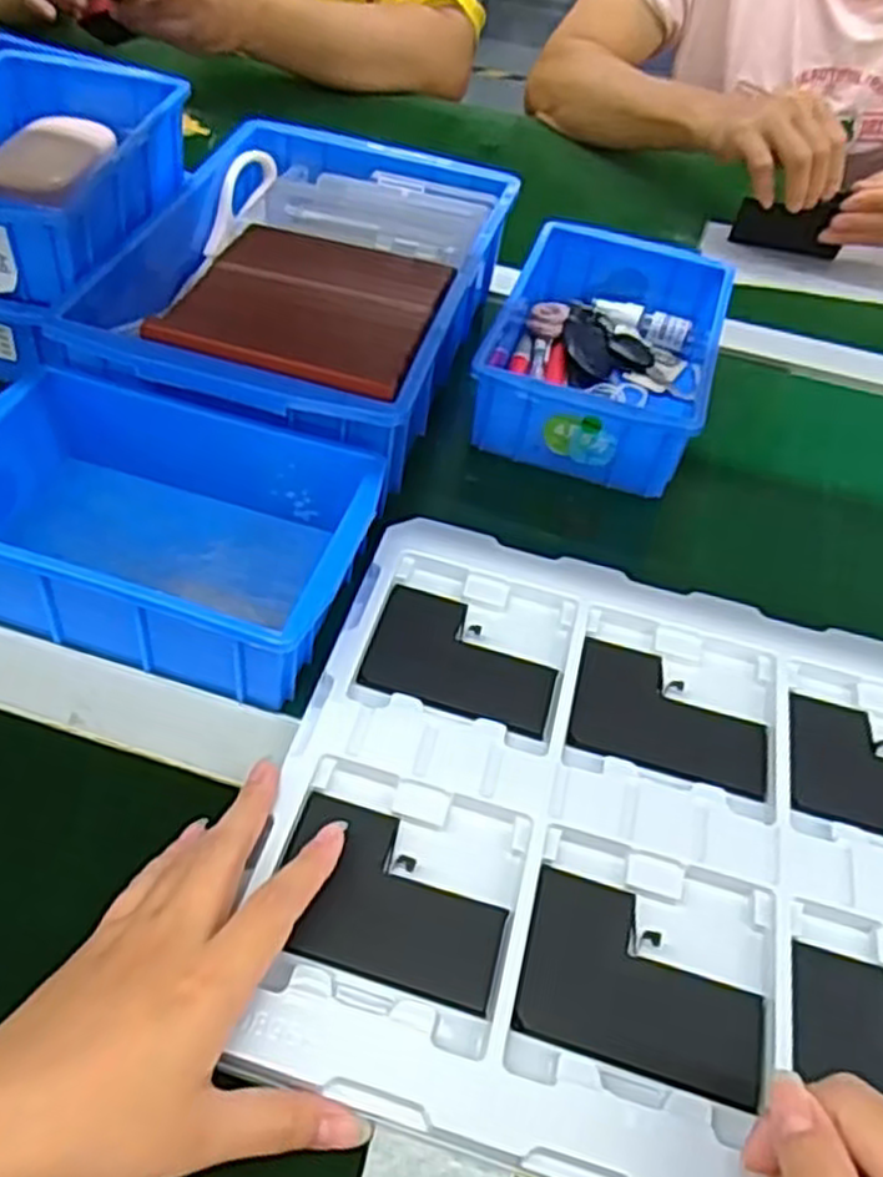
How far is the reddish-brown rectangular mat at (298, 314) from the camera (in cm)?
52.5
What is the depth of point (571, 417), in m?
0.572
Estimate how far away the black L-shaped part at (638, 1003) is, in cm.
35.4
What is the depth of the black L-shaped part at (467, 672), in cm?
44.5
